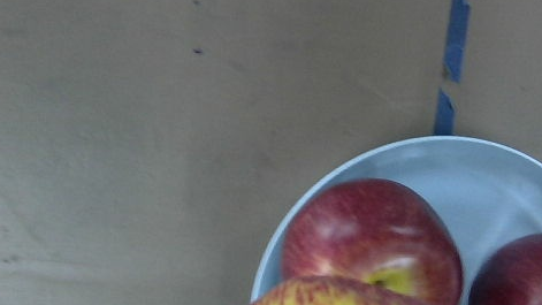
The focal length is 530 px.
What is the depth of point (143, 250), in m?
0.275
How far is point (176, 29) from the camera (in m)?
0.263
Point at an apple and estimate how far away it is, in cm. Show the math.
Pixel: (367, 230)
Opposite edges: (293, 219), (459, 257)
Size in pixels = sqrt((459 - 293)^2 + (257 - 219)^2) = 170 px
True size ≈ 6.8 cm
Distance = focal length * true size / size in pixels = 530 * 6.8 / 170 = 21.2 cm
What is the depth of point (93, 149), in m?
0.268
